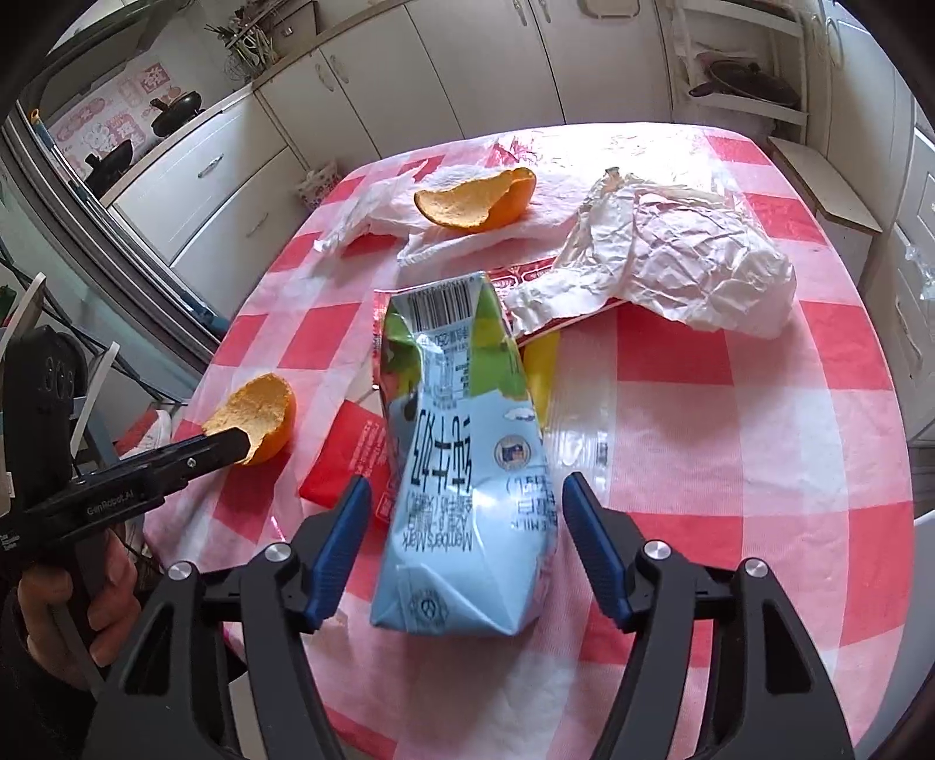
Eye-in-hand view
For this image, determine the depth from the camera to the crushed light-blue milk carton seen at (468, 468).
It's roughly 4.2 inches from the lens.

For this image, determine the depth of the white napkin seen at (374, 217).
It's roughly 10.3 inches from the lens.

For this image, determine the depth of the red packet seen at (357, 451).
It's roughly 6.1 inches from the lens.

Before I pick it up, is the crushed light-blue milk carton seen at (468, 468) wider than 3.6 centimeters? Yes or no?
Yes

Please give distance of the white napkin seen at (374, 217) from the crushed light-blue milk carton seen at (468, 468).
Just about 9.4 inches.

